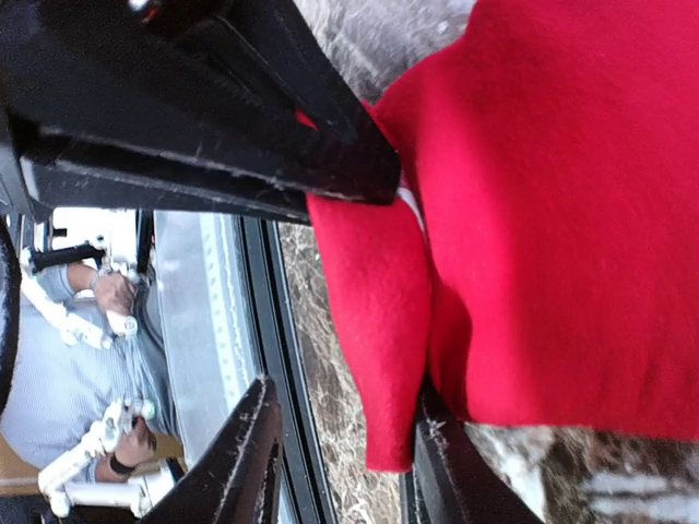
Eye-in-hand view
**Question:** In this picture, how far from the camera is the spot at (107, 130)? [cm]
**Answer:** 4.6 centimetres

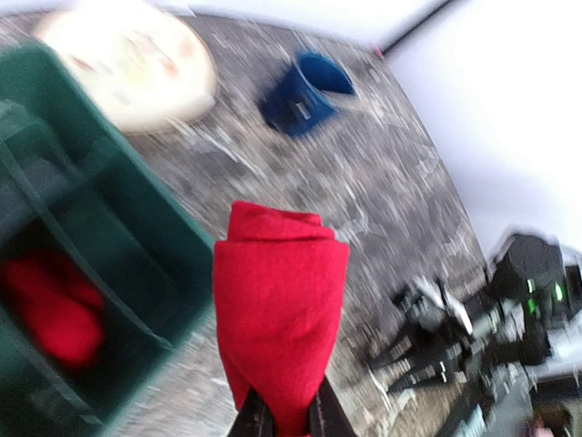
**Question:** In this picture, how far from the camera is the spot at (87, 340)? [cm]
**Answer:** 16.2 centimetres

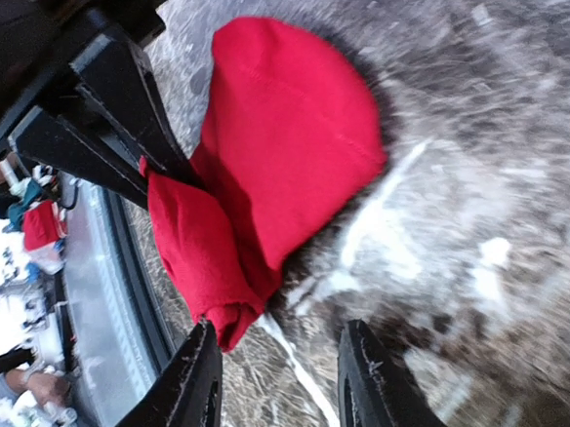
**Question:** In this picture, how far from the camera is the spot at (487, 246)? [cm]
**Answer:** 6.7 centimetres

